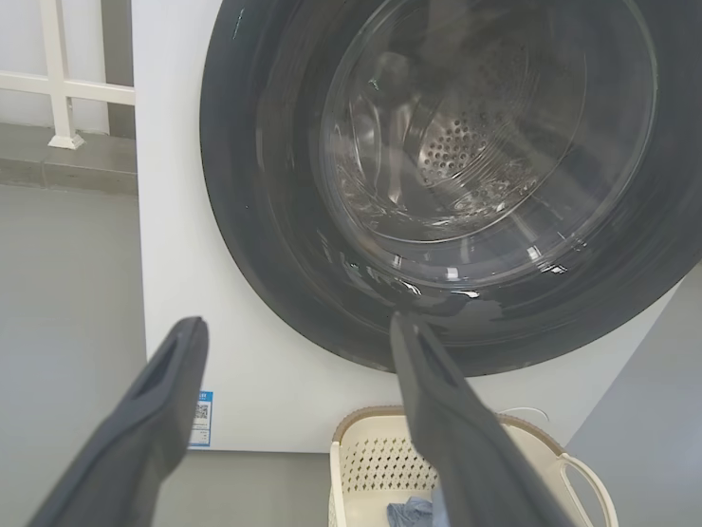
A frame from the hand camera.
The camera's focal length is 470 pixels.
Where along the depth axis is the spot at (204, 448), counting from the camera?
[a] 22.5 in
[b] 11.6 in
Answer: a
what depth is the spot at (421, 232) at
[a] 19.6 in
[b] 31.9 in
[c] 84.7 in
[d] 52.0 in
Answer: a
is the spot at (512, 185) closer than 9 in to the camera
[a] No
[b] Yes
Answer: a
5 in: is the spot at (476, 522) farther than that from the camera?
[a] No
[b] Yes
Answer: a
Seen from the camera, which is farther off, the spot at (326, 512) or the spot at (193, 16)?
[a] the spot at (326, 512)
[b] the spot at (193, 16)
Answer: a
Could you tell me how far apart the spot at (421, 232) and the spot at (512, 185) really are?
[a] 4.0 in
[b] 8.3 in
[c] 2.8 in
[d] 5.8 in
Answer: a
Work out how far the spot at (529, 47) is from the camera's viewpoint.
[a] 16.0 in
[b] 39.8 in
[c] 25.3 in
Answer: a
